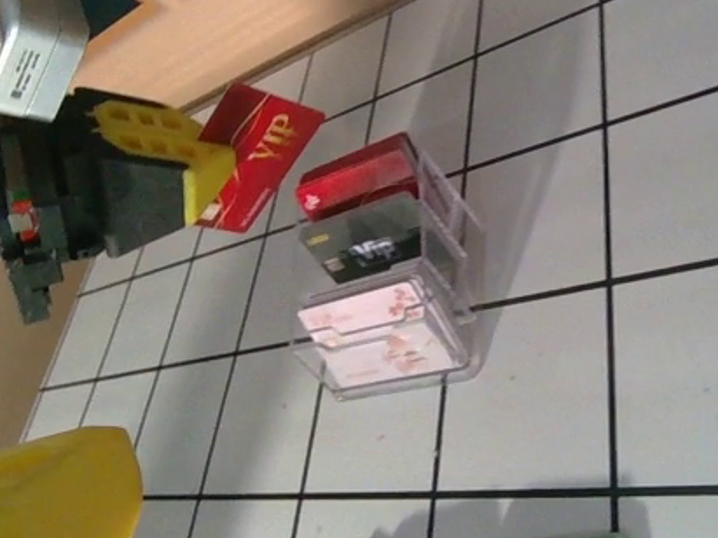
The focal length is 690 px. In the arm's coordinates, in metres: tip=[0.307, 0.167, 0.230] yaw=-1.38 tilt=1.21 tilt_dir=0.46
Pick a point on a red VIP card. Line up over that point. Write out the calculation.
Red VIP card: pixel (261, 163)
Going straight down, the gripper lands: right of the image
Gap right in the image ≈ -0.177 m
Gap up in the image ≈ 0.198 m
Image right, in the arm's axes = (cos(yaw), sin(yaw)) = (cos(-1.38), sin(-1.38)) = (0.190, -0.982)
Image up, in the arm's axes = (-sin(yaw), cos(yaw)) = (0.982, 0.190)
Move = gap right × image right + gap up × image up = -0.177 × (0.190, -0.982) + 0.198 × (0.982, 0.190) = (0.161, 0.211) m
Goal = tip + move = (0.307, 0.167) + (0.161, 0.211) = (0.468, 0.378) m
Length of the move = √(0.161² + 0.211²) = 0.265 m
Lined up before moving (within 0.02 m)? 0.265 ≥ 0.02, so no
